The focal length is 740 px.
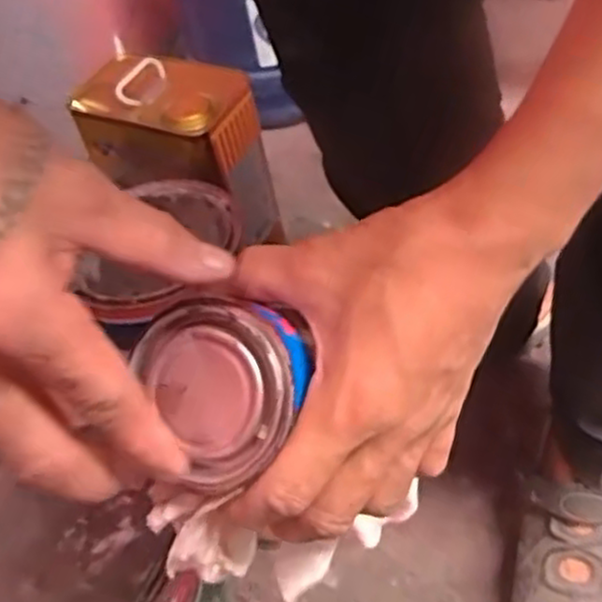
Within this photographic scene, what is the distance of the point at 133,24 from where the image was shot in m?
1.10

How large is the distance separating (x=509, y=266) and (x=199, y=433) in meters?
0.14

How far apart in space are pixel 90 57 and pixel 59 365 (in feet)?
2.68

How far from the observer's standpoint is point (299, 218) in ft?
3.04

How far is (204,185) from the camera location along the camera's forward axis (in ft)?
2.22

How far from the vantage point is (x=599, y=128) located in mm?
261

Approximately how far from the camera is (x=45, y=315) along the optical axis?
238 millimetres

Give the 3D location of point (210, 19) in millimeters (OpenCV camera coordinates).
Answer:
(-120, -384, 983)

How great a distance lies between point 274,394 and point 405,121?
0.996 ft

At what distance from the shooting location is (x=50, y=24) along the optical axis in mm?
847

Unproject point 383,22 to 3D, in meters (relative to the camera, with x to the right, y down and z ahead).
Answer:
(0.058, -0.196, 0.499)

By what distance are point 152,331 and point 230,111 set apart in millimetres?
445

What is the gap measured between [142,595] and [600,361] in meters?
0.31

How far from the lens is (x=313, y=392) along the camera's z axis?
29.0 centimetres

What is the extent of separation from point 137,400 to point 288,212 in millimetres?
703

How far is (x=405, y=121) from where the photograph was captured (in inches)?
20.83

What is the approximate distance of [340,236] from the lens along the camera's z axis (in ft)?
0.99

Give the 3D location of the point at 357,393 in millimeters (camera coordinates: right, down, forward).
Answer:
(22, 33, 281)
